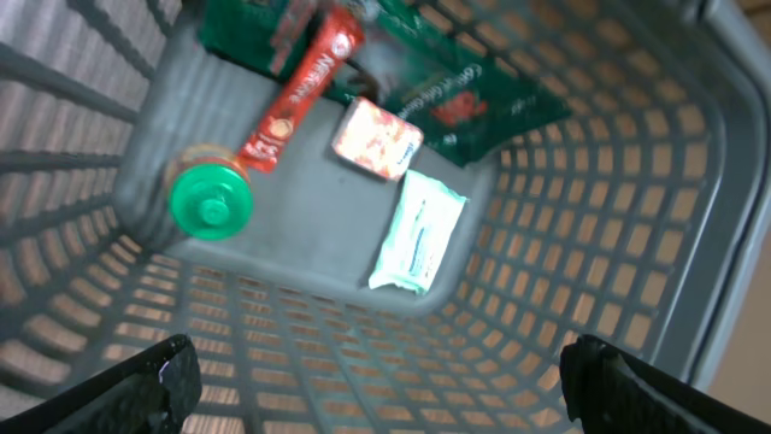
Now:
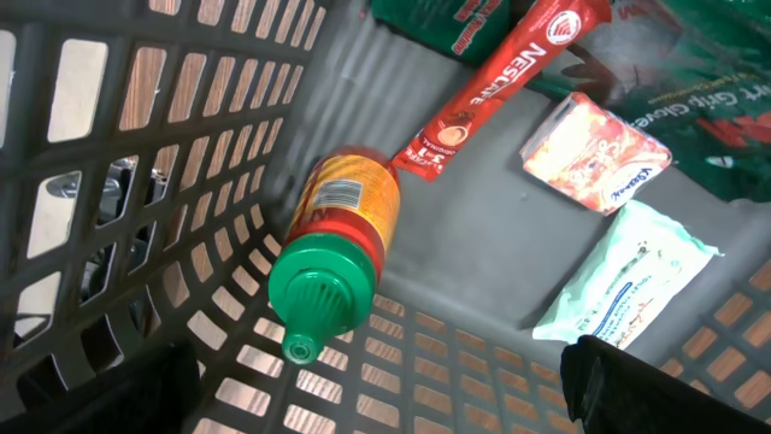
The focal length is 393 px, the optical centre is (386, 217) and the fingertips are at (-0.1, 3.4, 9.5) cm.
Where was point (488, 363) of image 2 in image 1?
[345, 319]
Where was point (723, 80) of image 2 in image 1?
[431, 78]
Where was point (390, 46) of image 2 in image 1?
[221, 69]
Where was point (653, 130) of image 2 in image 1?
[409, 120]
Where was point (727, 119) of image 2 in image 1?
[441, 105]
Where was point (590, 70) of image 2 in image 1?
[363, 78]
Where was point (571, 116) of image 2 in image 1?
[358, 109]
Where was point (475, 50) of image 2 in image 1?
[284, 68]
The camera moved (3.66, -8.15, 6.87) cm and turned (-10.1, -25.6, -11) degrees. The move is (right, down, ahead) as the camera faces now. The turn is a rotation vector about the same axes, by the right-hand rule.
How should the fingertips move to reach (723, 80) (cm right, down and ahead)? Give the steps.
In image 1: (431, 78)
Lens distortion: small
Corrected for the turn = (431, 78) rotated by (10.1, 25.6, 11) degrees = (692, -10)
Shift in y = -10 - 80 = -90 px
Pixels from centre = -10 - 217 = -227 px
Depth = (focal length * move down - pixels from centre * move ahead) / shift = (393 * (-8.15) - (-227) * 6.87) / (-90) = (-3202.95 - (-1559.49)) / (-90) = -1643.46 / (-90) = 18.3 cm
Right of the camera: about 15.9 cm
Down from the camera: about -6.5 cm
Offset = (right, down, depth) - fingertips = (15.9, -6.5, 18.3) - (-0.1, 3.4, 9.5) = (16.0, -9.9, 8.8) cm
Would the fingertips close on that exact spot? no
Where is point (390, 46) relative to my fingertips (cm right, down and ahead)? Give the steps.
In image 1: (221, 69)
Lens distortion: small
Corrected for the turn = (221, 69) rotated by (10.1, 25.6, 11) degrees = (437, -17)
Shift in y = -17 - 46 = -63 px
Pixels from centre = -17 - 217 = -234 px
Depth = (focal length * move down - pixels from centre * move ahead) / shift = (393 * (-8.15) - (-234) * 6.87) / (-63) = (-3202.95 - (-1607.58)) / (-63) = -1595.37 / (-63) = 25.3 cm
Right of the camera = (x - centre x) * depth / focal length = (390 - 386) * 25.3 / 393 = 0.3 cm
Down from the camera = (y - centre y) * depth / focal length = (46 - 217) * 25.3 / 393 = -11.0 cm
Offset = (right, down, depth) - fingertips = (0.3, -11.0, 25.3) - (-0.1, 3.4, 9.5) = (0.4, -14.4, 15.8) cm
Would the fingertips close on that exact spot? no
